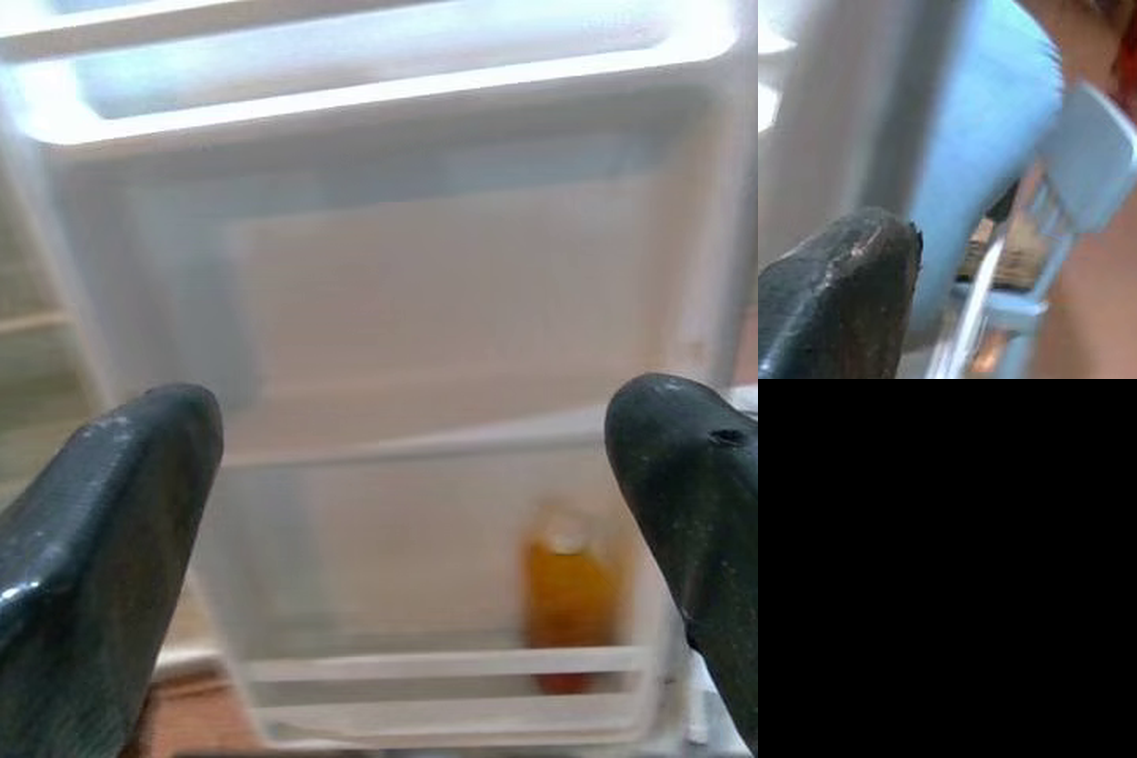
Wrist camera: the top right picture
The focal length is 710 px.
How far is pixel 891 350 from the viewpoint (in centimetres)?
9.8

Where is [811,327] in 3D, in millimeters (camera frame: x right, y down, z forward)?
(-13, 13, 72)

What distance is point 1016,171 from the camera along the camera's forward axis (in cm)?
81.5

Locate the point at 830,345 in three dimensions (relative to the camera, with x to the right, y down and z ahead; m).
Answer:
(-0.012, 0.016, 0.075)

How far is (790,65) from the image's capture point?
34.7 cm

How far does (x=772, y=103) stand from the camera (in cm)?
35.6

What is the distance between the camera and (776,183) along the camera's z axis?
0.379 m

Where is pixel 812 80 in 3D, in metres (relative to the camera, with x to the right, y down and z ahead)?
(-0.061, -0.051, 0.350)

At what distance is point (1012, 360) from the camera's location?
48.03 inches

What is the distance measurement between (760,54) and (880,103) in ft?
0.187

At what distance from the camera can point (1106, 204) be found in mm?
1097

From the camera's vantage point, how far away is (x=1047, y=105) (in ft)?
2.657

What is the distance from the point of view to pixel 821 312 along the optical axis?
74 mm
